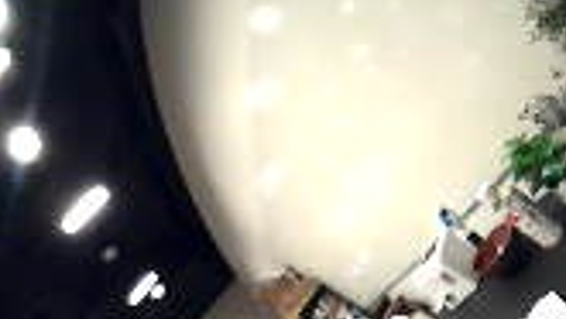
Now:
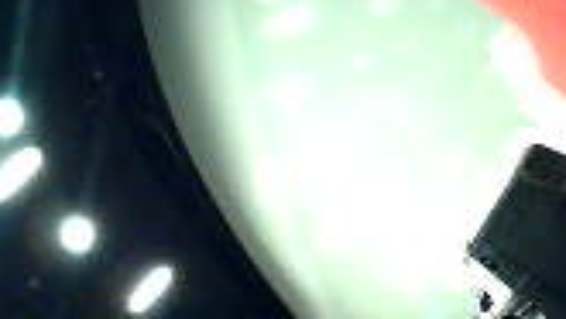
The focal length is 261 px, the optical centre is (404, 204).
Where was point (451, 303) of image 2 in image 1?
[389, 250]
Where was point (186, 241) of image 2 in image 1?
[125, 159]
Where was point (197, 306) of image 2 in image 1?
[128, 231]
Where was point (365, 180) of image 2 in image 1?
[344, 130]
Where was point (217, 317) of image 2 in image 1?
[145, 244]
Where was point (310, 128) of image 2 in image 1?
[303, 70]
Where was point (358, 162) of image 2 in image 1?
[342, 114]
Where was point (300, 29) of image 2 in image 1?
out of view
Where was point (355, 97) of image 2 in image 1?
[360, 56]
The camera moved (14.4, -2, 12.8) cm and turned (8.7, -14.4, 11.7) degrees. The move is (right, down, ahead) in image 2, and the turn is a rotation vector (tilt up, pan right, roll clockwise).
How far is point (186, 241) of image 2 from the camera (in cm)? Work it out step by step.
Same point in image 1: (125, 159)
Lens distortion: too large to triangulate
Estimated depth ≈ 314.4 cm
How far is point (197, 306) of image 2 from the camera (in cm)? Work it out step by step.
Same point in image 1: (128, 231)
Lens distortion: too large to triangulate
Estimated depth ≈ 331.5 cm
